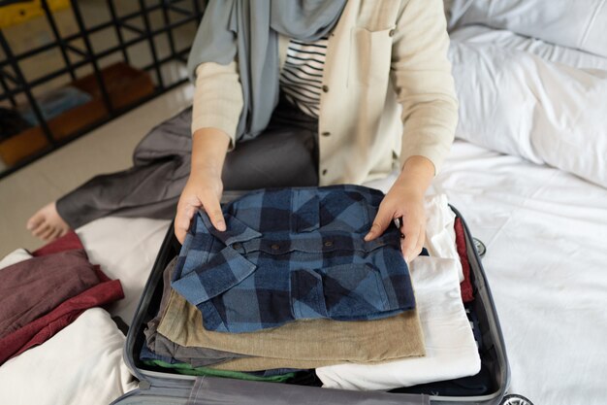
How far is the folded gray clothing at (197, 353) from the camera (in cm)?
59.0
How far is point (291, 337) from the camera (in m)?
0.57
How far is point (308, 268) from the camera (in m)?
0.62
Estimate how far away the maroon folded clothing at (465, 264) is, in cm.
74.2
